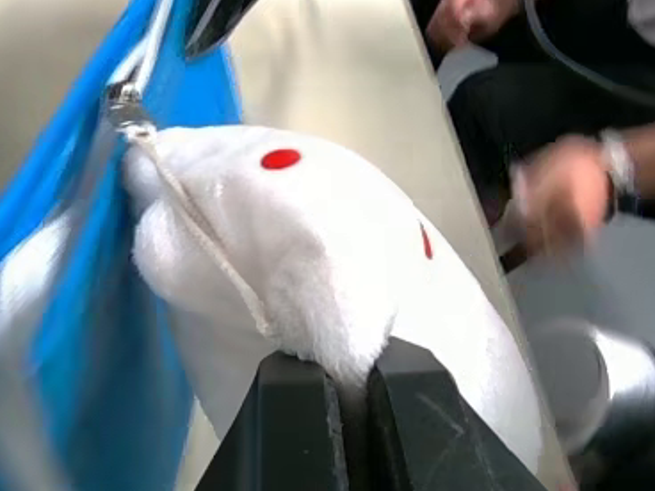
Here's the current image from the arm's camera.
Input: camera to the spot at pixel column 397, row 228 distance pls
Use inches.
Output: 4.1 in.
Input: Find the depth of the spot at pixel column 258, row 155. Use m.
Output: 0.105 m.
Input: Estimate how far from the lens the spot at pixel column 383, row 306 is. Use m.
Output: 0.085 m.
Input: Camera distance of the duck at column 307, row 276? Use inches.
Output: 3.3 in.
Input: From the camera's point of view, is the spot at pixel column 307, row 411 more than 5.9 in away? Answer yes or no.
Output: No.
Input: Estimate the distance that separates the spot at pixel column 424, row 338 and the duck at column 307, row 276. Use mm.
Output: 20 mm.
